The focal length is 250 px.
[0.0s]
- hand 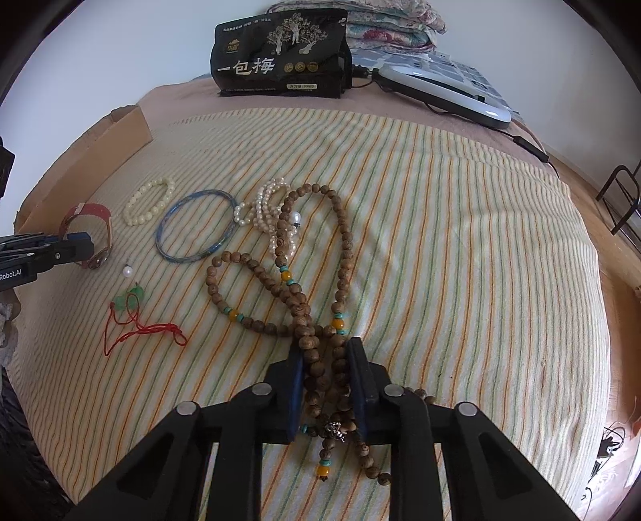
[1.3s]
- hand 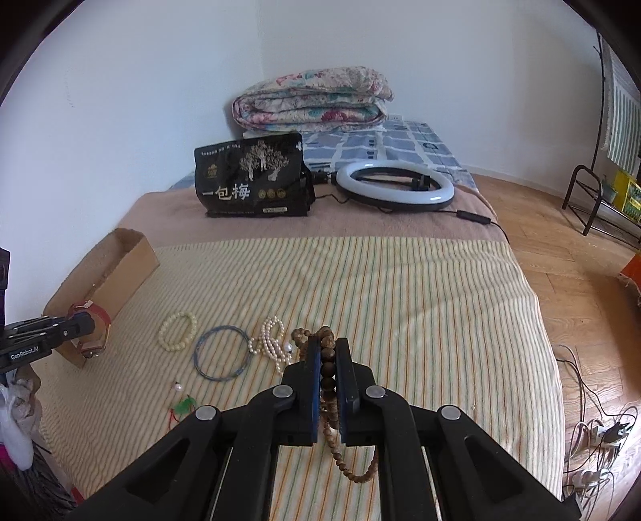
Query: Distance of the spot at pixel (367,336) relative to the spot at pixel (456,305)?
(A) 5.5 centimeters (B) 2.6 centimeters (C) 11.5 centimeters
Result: C
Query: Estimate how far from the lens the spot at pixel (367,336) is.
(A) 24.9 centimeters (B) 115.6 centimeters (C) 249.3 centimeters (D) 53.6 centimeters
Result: A
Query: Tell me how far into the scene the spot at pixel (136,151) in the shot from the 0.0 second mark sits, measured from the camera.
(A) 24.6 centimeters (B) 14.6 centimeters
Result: A
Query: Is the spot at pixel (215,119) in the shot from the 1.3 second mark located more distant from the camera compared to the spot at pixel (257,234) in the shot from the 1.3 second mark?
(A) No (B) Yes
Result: B
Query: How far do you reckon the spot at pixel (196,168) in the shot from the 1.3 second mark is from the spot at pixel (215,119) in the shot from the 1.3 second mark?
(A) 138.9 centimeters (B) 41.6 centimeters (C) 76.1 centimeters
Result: C
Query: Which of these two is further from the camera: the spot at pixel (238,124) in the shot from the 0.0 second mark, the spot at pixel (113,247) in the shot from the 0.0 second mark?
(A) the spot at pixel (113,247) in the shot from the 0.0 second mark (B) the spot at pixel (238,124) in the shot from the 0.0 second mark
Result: B
